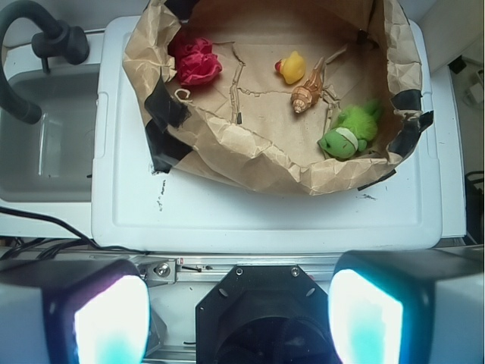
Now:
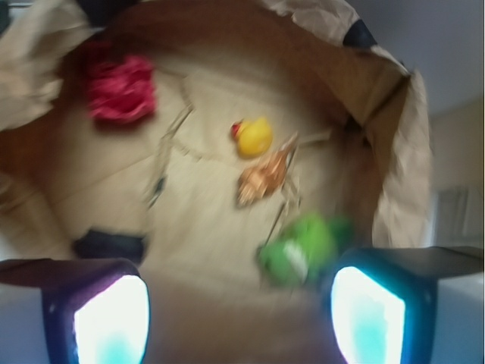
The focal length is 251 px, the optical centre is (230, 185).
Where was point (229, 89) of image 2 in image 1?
[265, 42]
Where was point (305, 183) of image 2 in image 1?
[339, 88]
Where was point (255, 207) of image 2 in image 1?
[307, 115]
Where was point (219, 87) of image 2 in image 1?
[257, 43]
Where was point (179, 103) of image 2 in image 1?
[234, 62]
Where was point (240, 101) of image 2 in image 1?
[275, 48]
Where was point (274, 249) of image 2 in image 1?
[329, 134]
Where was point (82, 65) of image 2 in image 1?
[173, 52]
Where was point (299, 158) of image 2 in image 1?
[329, 74]
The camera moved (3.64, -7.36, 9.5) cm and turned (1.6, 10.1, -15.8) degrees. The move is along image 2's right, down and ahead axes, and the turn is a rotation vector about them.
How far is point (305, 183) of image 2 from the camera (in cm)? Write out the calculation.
In image 1: (339, 88)
Lens distortion: small
With the camera's turn undone = (339, 88) rotated by (-1.6, -10.1, 15.8) degrees = (309, 127)
Shift in y = 127 - 183 = -56 px
Pixels from centre = 127 - 185 = -58 px
Depth = (focal length · move down - pixels from centre · move ahead) / shift = (251 · (-7.36) - (-58) · 9.5) / (-56) = (-1847.36 - (-551)) / (-56) = -1296.36 / (-56) = 23.1 cm
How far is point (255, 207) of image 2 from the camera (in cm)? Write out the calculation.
In image 1: (307, 115)
Lens distortion: small
With the camera's turn undone = (307, 115) rotated by (-1.6, -10.1, 15.8) degrees = (275, 142)
Shift in y = 142 - 207 = -65 px
Pixels from centre = 142 - 185 = -43 px
Depth = (focal length · move down - pixels from centre · move ahead) / shift = (251 · (-7.36) - (-43) · 9.5) / (-65) = (-1847.36 - (-408.5)) / (-65) = -1438.86 / (-65) = 22.1 cm
